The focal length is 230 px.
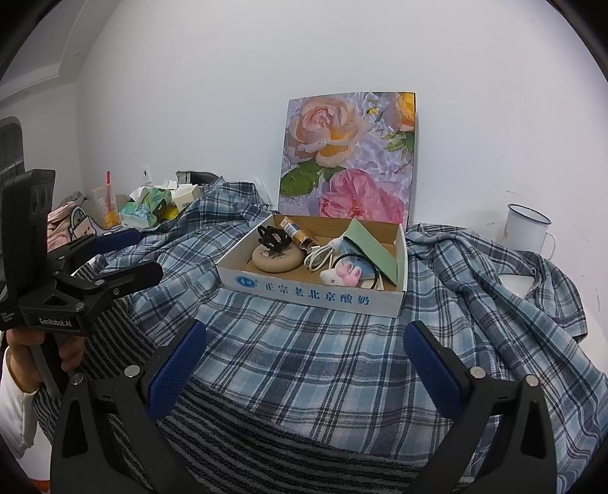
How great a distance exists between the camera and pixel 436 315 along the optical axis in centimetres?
23.9

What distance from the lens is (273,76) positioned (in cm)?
49.3

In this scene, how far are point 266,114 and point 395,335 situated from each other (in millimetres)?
606

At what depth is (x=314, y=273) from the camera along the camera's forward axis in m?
0.34

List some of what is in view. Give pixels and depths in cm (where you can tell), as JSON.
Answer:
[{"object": "open cardboard box", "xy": [312, 296], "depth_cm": 26.6}, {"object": "tissue pack", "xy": [146, 207], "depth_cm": 48.6}, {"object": "blue plaid shirt", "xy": [323, 342], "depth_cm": 22.6}, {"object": "small plush bunny", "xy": [344, 276], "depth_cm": 26.7}, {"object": "floral board", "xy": [350, 152], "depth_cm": 43.9}, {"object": "white enamel mug", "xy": [526, 228]}]

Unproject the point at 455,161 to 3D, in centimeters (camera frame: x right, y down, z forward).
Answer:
(33.5, -20.5, 40.7)

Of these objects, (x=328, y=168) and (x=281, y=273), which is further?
(x=328, y=168)

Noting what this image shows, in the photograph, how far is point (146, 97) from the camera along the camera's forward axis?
2.344ft

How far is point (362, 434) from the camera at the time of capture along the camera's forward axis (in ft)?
0.44

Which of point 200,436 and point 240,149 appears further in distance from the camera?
point 240,149

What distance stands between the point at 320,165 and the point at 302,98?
18.4 cm

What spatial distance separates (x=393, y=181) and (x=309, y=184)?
0.18 meters

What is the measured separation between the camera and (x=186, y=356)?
7.7 cm

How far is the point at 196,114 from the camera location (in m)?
0.65

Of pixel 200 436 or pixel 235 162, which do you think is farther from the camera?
pixel 235 162

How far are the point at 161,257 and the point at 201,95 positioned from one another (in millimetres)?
590

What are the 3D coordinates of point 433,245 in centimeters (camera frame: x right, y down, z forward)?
(21.2, -1.3, 34.0)

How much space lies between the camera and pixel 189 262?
383 mm
